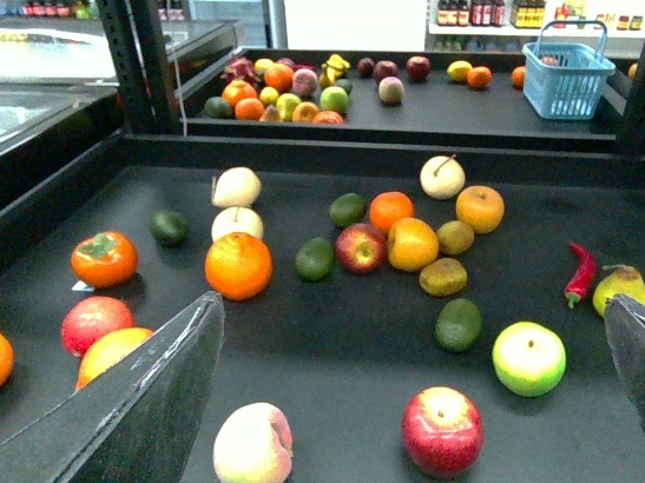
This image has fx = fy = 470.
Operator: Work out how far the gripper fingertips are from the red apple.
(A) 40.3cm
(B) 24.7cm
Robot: (A) 40.3cm
